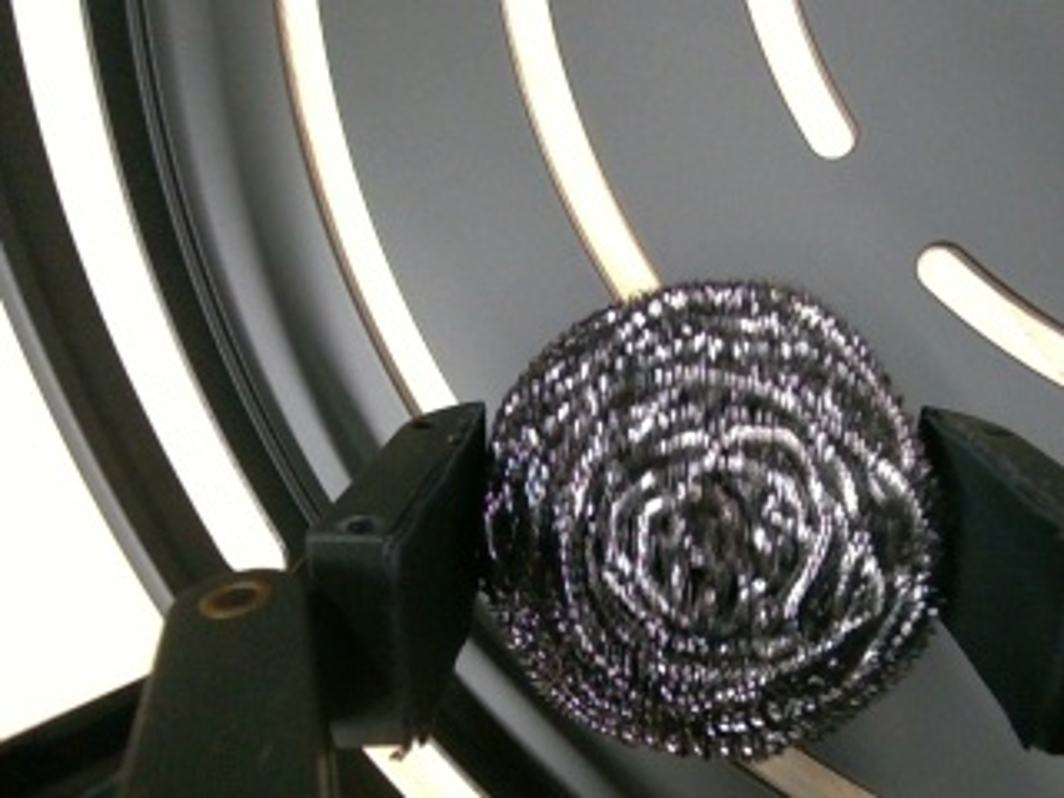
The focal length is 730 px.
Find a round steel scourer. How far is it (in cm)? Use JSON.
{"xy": [709, 586], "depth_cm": 7.0}
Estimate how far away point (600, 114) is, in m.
0.12
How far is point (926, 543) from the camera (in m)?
0.07
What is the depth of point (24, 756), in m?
0.14
